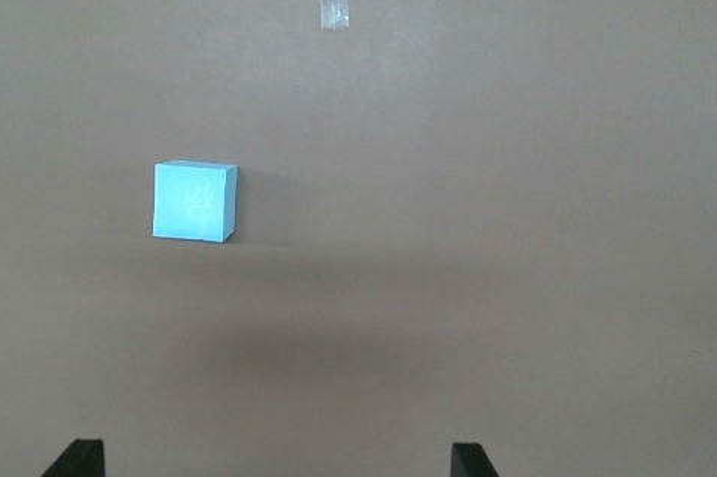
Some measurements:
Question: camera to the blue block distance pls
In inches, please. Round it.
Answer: 19 in.

